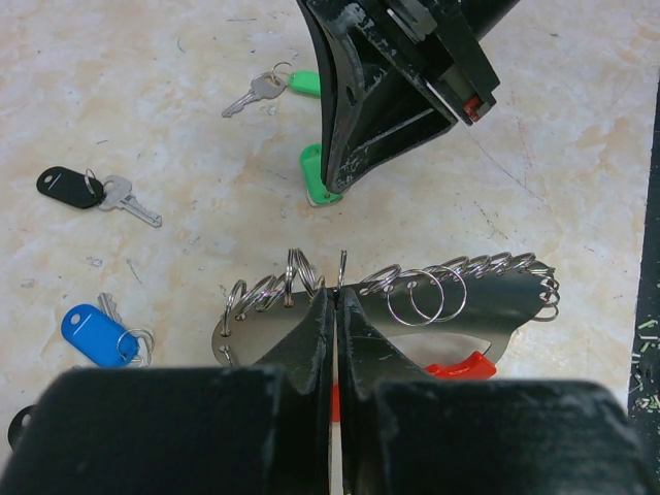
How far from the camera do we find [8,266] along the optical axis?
0.238m

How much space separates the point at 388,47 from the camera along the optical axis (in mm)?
146

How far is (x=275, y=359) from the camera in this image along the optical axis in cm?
8.4

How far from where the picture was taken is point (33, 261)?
240mm

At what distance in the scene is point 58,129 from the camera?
0.924ft

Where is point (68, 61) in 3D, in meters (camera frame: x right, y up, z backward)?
(-0.207, 0.145, -0.309)

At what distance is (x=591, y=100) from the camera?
30.5cm

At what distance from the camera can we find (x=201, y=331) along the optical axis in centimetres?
22.5

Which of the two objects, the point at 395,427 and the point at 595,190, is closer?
the point at 395,427

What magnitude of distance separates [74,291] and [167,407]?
0.244 metres

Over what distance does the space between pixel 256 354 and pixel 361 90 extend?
0.125 metres

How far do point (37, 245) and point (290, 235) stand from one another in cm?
15.5

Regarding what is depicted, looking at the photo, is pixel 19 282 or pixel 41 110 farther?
pixel 41 110

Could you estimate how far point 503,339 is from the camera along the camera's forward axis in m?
0.196

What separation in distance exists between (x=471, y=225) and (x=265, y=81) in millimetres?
184

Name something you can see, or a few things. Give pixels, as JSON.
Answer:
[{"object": "red band", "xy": [459, 369]}, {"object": "wire rings", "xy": [413, 294]}, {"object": "keyring", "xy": [446, 294]}]

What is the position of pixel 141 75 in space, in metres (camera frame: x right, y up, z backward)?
(-0.147, 0.131, -0.304)

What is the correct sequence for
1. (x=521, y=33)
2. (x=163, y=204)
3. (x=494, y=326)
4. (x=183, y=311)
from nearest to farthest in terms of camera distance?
(x=494, y=326) → (x=183, y=311) → (x=163, y=204) → (x=521, y=33)
